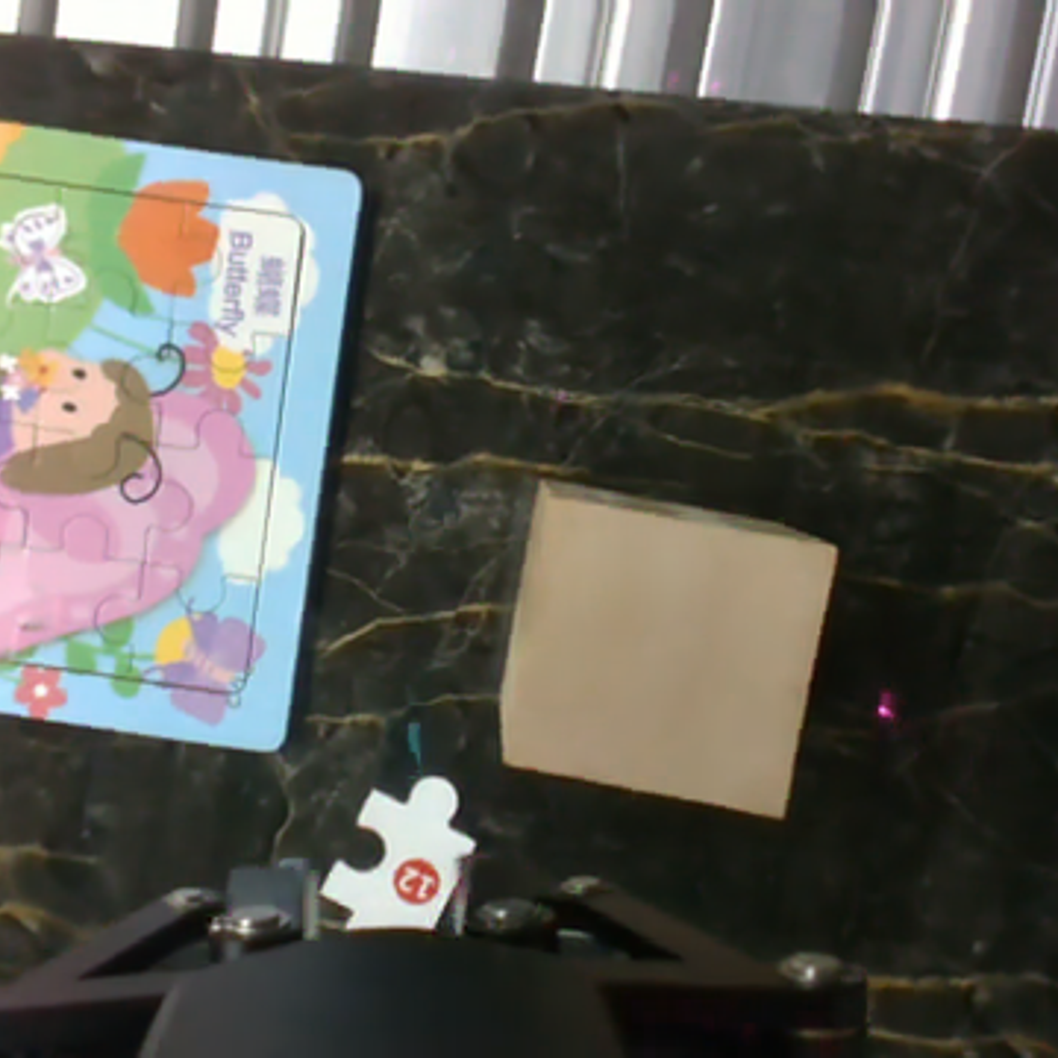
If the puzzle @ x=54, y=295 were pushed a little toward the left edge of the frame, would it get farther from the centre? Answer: yes
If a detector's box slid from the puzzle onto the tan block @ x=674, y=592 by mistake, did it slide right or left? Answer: right
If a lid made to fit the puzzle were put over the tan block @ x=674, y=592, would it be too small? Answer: no
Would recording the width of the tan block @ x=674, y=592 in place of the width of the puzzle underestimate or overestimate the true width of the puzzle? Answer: underestimate
